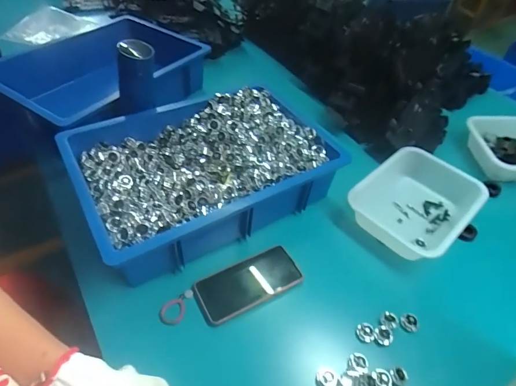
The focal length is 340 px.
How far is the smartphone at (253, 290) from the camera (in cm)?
54.9
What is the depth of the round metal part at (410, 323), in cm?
52.7
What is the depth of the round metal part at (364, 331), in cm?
51.4
